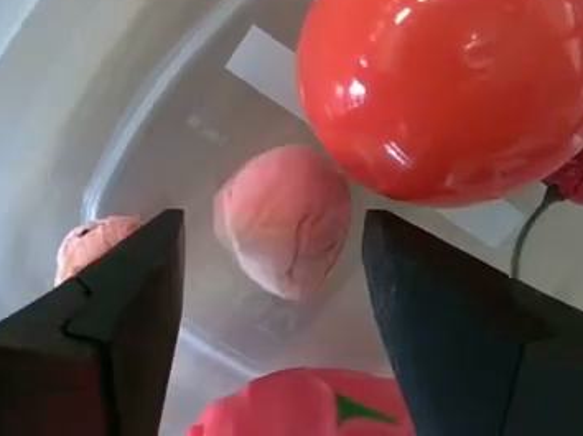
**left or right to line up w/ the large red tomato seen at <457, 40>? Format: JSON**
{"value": "right"}

